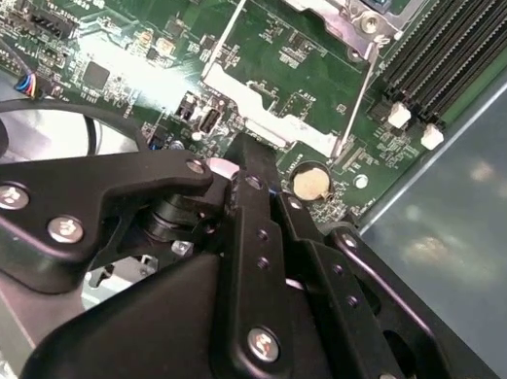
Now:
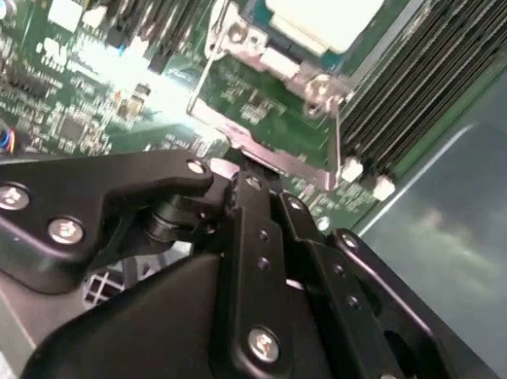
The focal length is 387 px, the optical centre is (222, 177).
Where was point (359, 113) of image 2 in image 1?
[408, 53]
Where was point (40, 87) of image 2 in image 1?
[64, 26]
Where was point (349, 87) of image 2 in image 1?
[398, 25]
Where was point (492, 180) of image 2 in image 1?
out of view
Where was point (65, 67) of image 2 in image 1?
[91, 3]
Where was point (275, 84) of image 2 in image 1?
[317, 23]
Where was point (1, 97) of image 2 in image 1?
[20, 38]
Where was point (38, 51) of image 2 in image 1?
out of view
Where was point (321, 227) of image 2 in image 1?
[359, 185]
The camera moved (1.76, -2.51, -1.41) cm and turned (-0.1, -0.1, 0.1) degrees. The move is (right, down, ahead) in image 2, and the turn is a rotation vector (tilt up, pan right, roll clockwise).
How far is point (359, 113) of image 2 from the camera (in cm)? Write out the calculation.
In image 1: (408, 53)
Lens distortion: small
Corrected for the turn = (408, 53) rotated by (0.1, 0.1, -0.1) degrees = (409, 52)
Disparity in y = 52 - 113 = -61 px
Pixels from centre = 52 - 177 = -125 px
Depth = (focal length × move down - pixels from centre × move ahead) / disparity = (387 × (-2.51) - (-125) × (-1.41)) / (-61) = (-971.37 - 176.25) / (-61) = -1147.62 / (-61) = 18.8 cm
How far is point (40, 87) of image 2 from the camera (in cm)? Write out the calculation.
In image 1: (64, 26)
Lens distortion: small
Corrected for the turn = (64, 26) rotated by (0.1, 0.1, -0.1) degrees = (64, 26)
Disparity in y = 26 - 87 = -61 px
Pixels from centre = 26 - 177 = -151 px
Depth = (focal length × move down - pixels from centre × move ahead) / disparity = (387 × (-2.51) - (-151) × (-1.41)) / (-61) = (-971.37 - 212.91) / (-61) = -1184.28 / (-61) = 19.4 cm
